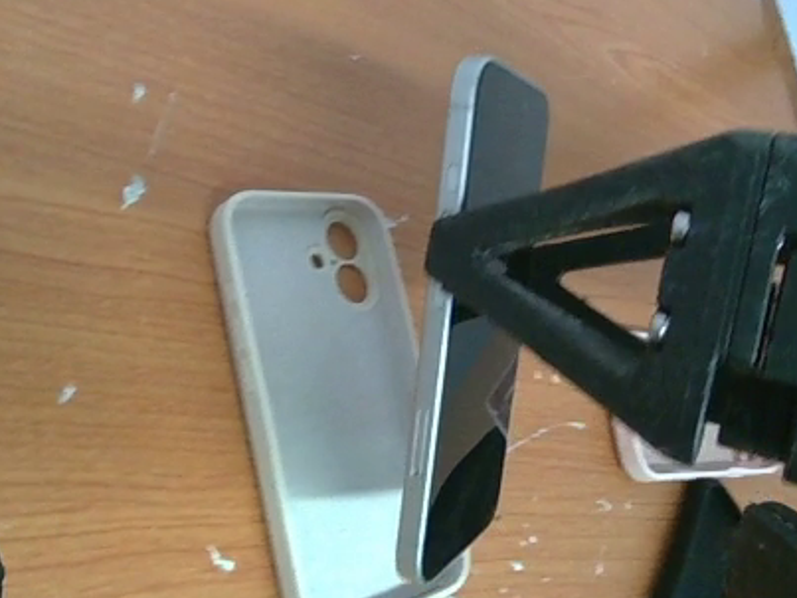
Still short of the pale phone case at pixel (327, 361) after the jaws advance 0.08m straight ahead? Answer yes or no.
Yes.

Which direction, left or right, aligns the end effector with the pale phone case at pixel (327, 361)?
Left.

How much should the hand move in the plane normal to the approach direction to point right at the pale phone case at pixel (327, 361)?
Left: 0.012m, down: 0.077m.

